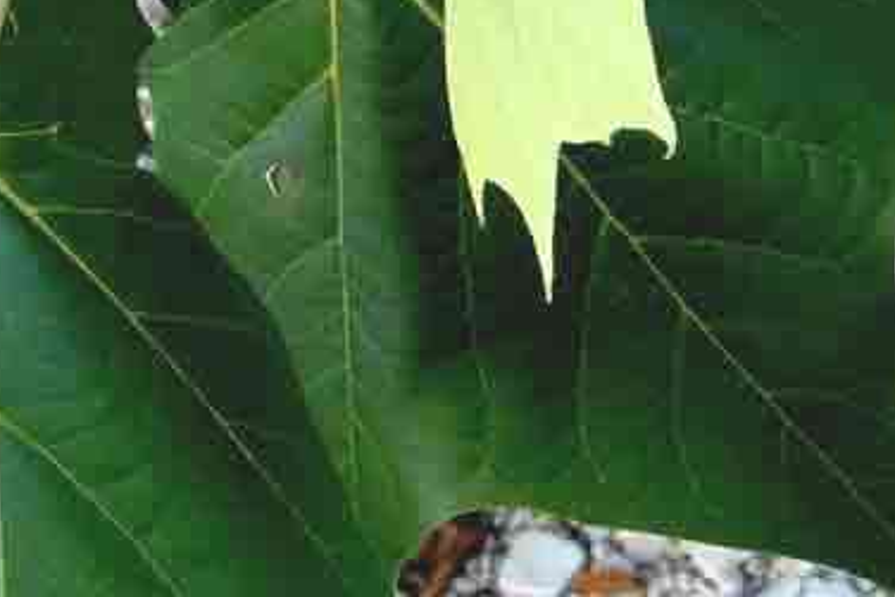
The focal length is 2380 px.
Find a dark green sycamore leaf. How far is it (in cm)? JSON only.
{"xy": [653, 253], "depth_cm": 43.6}
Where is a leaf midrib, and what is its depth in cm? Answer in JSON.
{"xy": [677, 296], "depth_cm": 43.4}
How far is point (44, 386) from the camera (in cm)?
41.2
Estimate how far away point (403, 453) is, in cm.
44.3
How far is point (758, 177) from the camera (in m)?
0.436
